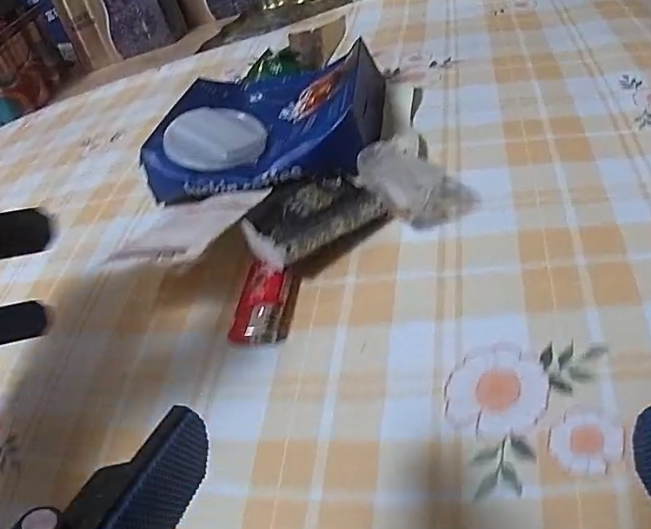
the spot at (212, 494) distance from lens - 190mm
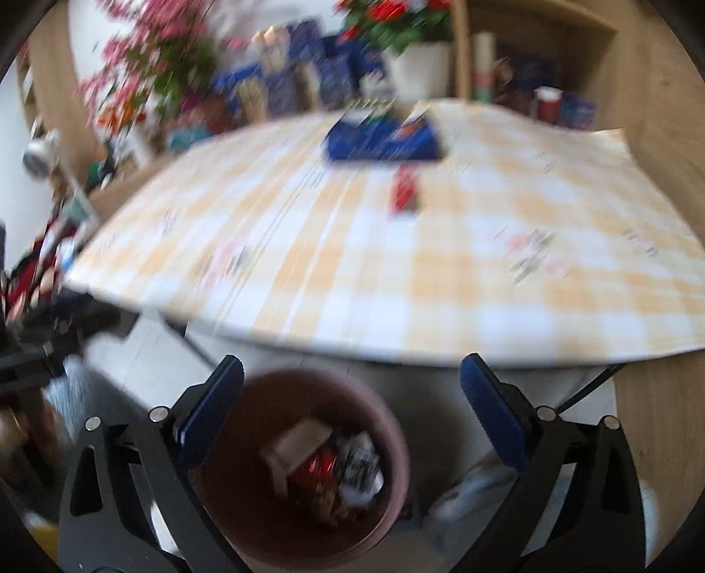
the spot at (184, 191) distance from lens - 390mm
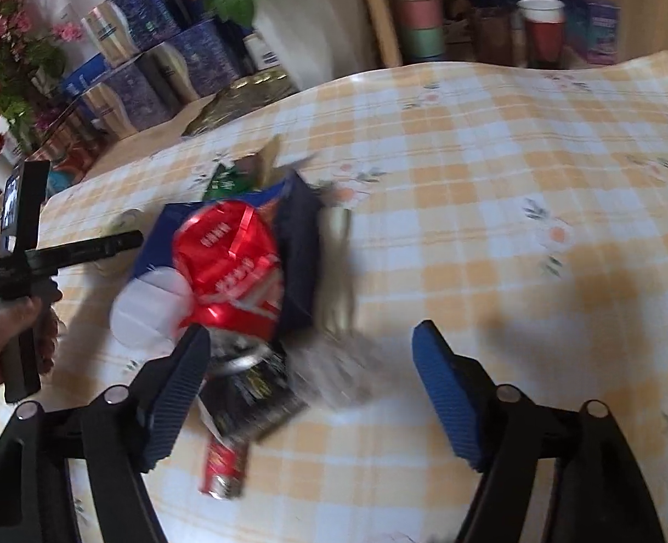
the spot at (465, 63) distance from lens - 351mm
